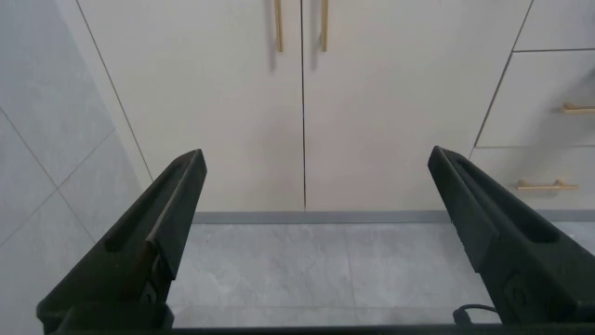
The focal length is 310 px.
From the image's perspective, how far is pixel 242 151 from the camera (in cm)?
70.9

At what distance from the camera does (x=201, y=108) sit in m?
0.641

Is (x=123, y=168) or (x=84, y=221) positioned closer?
(x=84, y=221)

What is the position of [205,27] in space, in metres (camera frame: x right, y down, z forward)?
(-0.165, -0.258, 0.536)

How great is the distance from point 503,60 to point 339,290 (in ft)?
2.034

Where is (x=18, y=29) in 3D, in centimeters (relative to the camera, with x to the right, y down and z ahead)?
(-42.5, -21.5, 44.8)

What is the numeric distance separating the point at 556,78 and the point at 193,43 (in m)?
0.702

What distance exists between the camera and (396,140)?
676 millimetres

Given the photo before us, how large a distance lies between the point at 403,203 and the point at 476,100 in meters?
0.312

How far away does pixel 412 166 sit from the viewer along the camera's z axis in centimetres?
72.3

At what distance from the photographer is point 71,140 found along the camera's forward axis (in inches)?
21.61

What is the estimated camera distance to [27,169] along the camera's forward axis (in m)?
0.461

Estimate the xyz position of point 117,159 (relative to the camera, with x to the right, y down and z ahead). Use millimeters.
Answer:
(-413, -26, 682)

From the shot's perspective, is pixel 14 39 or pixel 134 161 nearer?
pixel 14 39

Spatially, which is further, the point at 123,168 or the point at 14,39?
the point at 123,168

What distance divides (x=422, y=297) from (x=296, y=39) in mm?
666

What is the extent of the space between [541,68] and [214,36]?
622mm

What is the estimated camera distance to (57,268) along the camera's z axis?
513mm

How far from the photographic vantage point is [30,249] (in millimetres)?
464

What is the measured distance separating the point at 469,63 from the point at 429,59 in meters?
0.078

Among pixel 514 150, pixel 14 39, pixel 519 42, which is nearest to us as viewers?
pixel 14 39

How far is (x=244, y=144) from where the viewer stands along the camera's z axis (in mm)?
697

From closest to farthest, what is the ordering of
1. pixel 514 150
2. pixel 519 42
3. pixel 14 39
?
pixel 14 39 → pixel 519 42 → pixel 514 150
